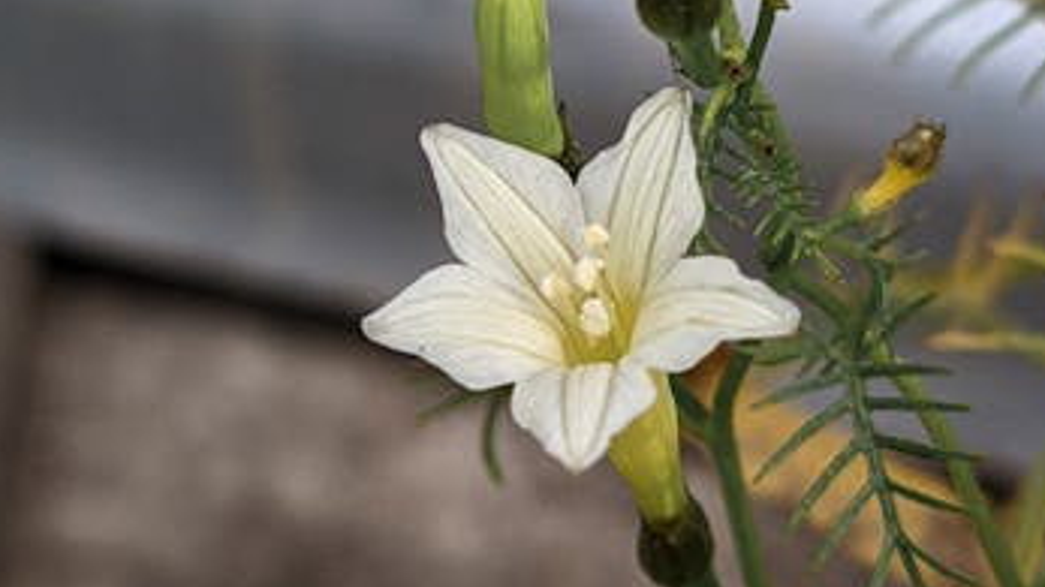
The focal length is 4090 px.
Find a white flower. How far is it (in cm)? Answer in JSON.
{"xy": [576, 281], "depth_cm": 20.7}
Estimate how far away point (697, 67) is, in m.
0.198
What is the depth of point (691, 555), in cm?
21.3
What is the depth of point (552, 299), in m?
0.209
